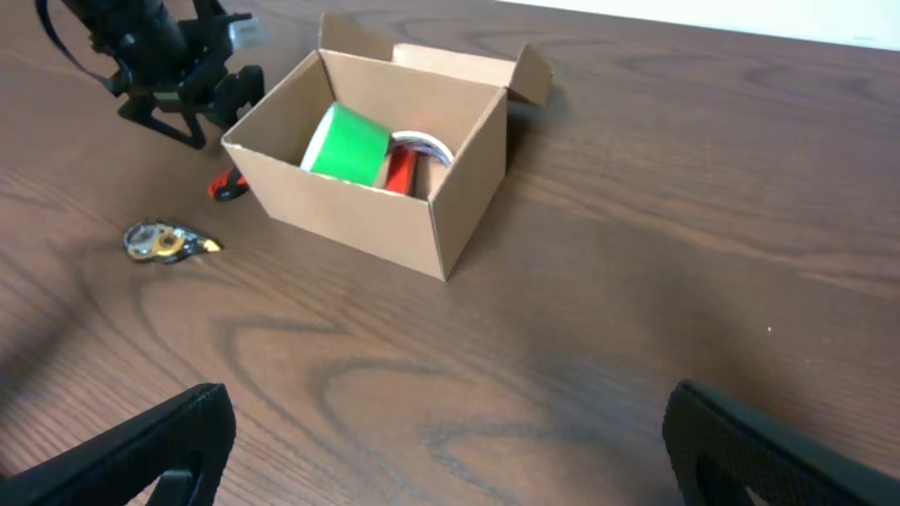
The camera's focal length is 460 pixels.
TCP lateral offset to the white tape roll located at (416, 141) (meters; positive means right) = -0.028
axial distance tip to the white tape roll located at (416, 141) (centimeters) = 33.8
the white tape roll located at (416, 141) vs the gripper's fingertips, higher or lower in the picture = higher
